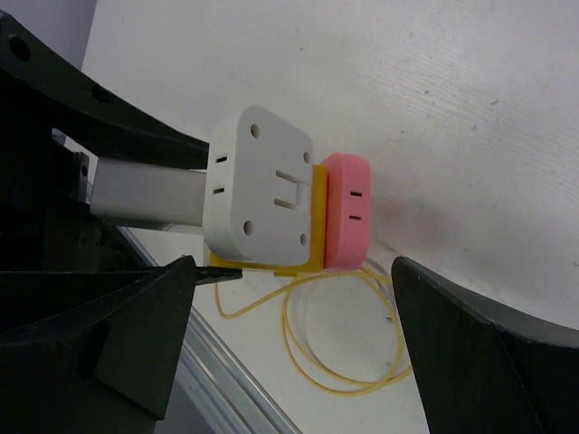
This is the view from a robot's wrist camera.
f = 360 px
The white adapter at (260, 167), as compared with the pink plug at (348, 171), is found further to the left in the image.
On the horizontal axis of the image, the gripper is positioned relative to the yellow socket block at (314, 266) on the left.
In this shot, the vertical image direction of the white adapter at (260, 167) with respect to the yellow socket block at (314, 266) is up.
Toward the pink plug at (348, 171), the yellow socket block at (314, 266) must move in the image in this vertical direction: up.
